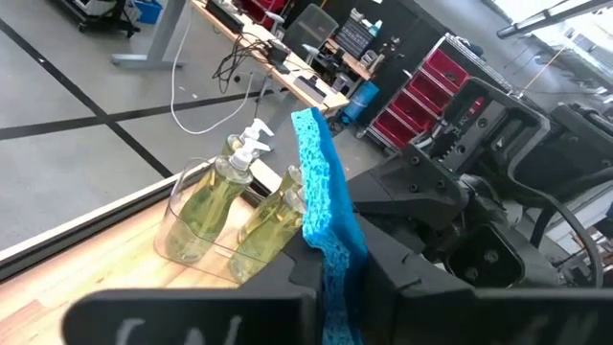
(1) What's the distance to the spot at pixel (294, 71) from the camera position?
Solution: 202 centimeters
(2) For this image, is the camera closer to the spot at pixel (384, 29) or not, when compared with the spot at pixel (159, 130)? Write 1 for yes and 0 for no.
Solution: 0
(3) For this image, determine the depth of the spot at pixel (261, 114).
Solution: 314 centimeters
(4) the depth at the spot at pixel (319, 80)?
Solution: 221 centimeters
(5) depth from camera for the spot at pixel (105, 218)
Solution: 49 centimeters
